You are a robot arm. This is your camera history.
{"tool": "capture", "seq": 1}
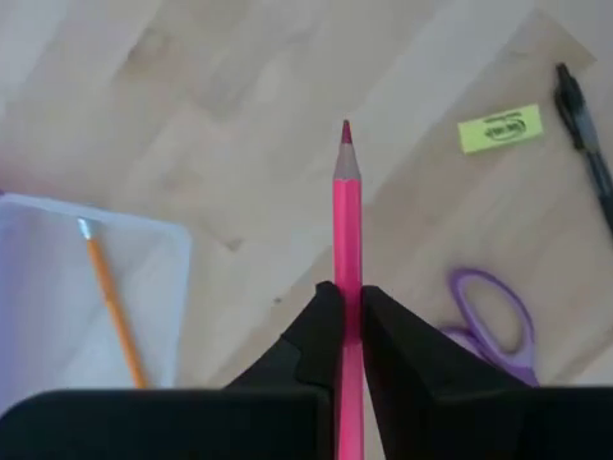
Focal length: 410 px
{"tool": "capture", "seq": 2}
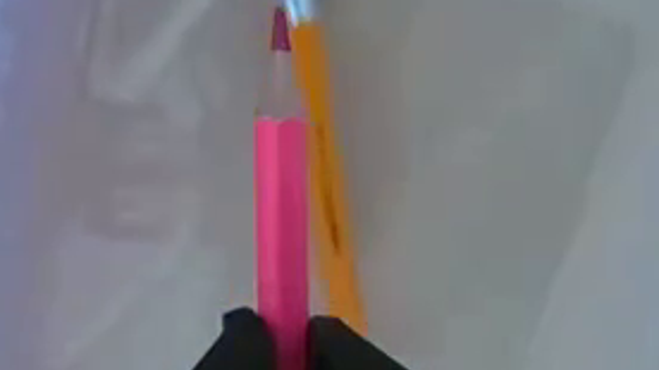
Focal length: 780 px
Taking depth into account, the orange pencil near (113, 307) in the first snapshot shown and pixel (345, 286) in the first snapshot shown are 10.2 in apart.
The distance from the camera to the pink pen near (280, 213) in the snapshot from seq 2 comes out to 3.9 in.
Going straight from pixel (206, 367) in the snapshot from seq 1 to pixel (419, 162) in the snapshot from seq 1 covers 8.5 in.
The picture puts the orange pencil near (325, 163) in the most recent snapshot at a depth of 6.5 in.
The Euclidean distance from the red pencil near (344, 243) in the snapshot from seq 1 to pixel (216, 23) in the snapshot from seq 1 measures 9.0 in.
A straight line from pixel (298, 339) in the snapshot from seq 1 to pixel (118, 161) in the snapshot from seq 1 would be 10.3 in long.
